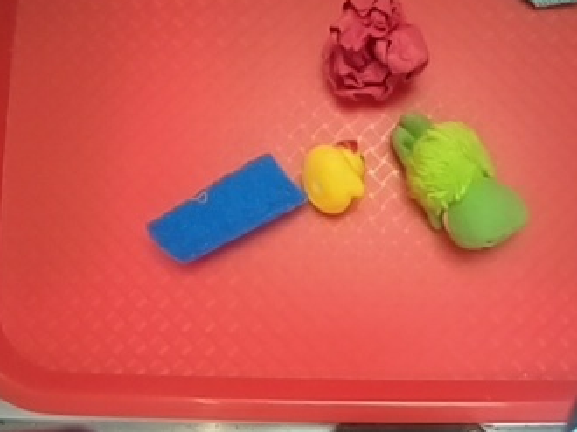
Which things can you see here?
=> I can see a blue sponge-like block, a small yellow rubber duck, a green toy with a fuzzy part, and a crumpled dark red item, all on a red tray.
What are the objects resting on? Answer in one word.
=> Tray
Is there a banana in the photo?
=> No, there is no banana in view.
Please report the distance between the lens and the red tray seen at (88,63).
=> 317 millimetres
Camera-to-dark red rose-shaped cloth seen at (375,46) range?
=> 276 millimetres
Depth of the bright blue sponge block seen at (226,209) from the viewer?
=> 283 millimetres
